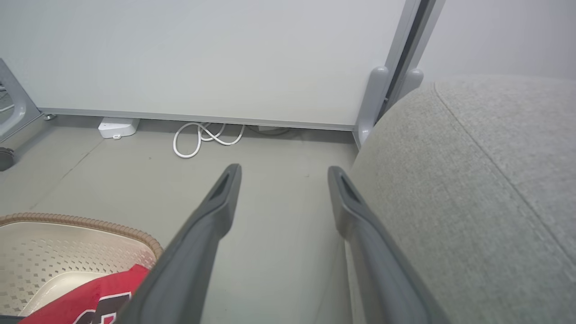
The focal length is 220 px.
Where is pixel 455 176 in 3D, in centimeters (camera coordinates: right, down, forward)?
(11.4, 1.2, 14.5)

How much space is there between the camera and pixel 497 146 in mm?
139

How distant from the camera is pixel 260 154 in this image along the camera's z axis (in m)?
0.616

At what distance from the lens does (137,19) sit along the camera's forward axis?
0.440m

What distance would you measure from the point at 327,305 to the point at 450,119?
33.7cm

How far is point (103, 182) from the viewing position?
0.520 m

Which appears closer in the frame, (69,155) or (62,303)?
(62,303)

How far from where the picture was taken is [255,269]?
0.397 metres

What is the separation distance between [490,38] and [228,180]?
0.615 meters

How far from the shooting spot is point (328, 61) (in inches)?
19.13

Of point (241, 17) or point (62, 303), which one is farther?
point (241, 17)

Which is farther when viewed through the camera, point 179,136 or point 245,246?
point 179,136

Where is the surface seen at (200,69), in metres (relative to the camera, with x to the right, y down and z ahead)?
(-0.202, -0.209, 0.510)

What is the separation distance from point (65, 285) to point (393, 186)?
0.528 m

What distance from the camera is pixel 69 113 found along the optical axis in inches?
24.11

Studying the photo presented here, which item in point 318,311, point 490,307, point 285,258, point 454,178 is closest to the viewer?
point 490,307

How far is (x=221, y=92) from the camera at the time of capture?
1.798ft

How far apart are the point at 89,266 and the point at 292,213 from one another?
14.46 inches

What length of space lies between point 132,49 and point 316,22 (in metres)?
0.411

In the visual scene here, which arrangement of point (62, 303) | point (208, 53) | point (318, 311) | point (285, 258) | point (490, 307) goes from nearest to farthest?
point (490, 307)
point (62, 303)
point (318, 311)
point (285, 258)
point (208, 53)

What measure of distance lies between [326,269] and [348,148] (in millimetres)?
359

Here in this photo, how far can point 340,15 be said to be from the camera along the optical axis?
0.424m

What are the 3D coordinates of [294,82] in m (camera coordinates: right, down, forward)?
(0.018, -0.183, 0.522)
